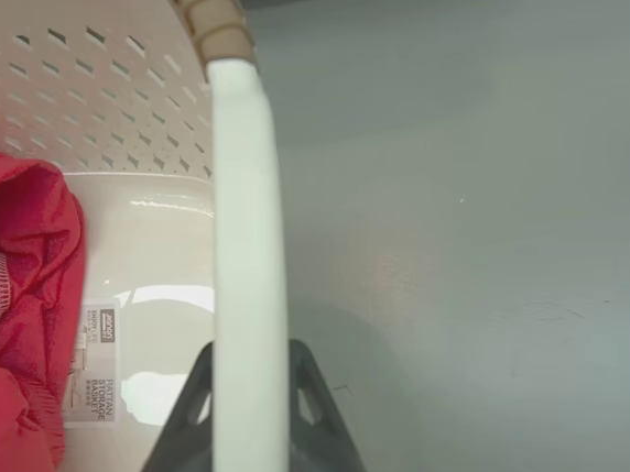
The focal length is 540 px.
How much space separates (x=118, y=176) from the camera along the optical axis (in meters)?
0.24

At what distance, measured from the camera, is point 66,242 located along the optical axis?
9.40 inches

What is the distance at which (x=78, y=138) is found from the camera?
226 mm

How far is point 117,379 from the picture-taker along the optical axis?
0.734ft

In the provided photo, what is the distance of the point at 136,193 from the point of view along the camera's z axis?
0.815 ft

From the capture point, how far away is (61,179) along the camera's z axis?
0.23 m
